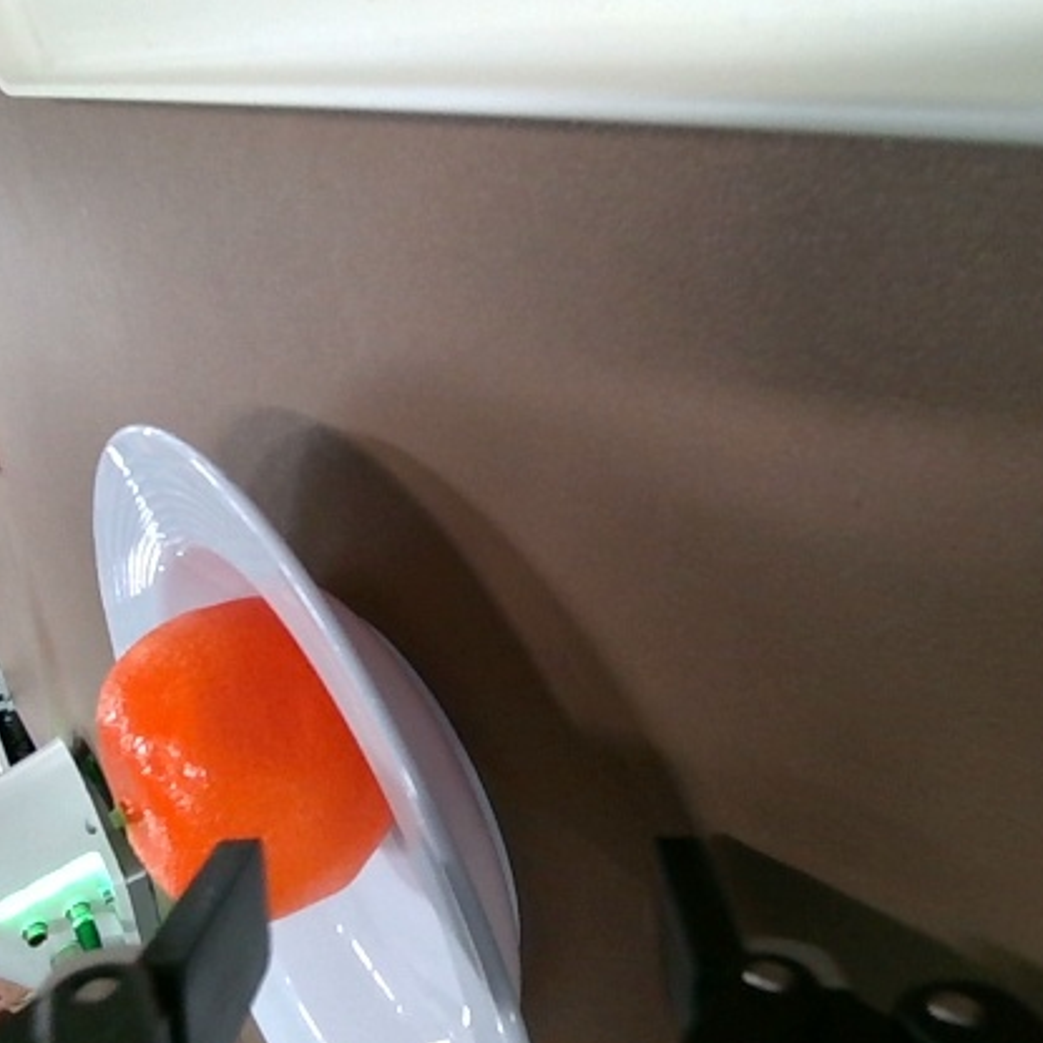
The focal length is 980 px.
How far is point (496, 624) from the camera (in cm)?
18.4
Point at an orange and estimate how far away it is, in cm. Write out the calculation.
Position in the image: (227, 747)
Edges: (159, 630), (305, 905)
Apparent size = √((305 − 159)² + (905 − 630)²) = 311 px
Real size ≈ 6.7 cm
Distance = focal length × real size ÷ apparent size = 980 × 6.7 ÷ 311 = 21.1 cm
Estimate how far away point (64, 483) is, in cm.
49.3
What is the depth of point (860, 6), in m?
0.089
